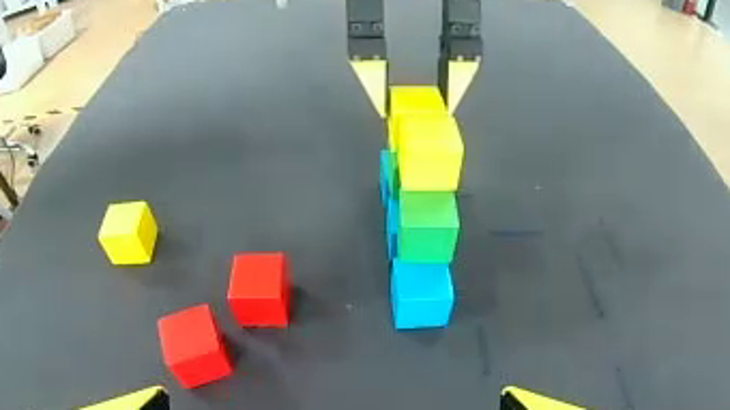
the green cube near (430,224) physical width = 3 centimeters.
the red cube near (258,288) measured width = 3 centimeters.
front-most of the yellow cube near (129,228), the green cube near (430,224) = The green cube.
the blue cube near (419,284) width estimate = 3 centimeters.
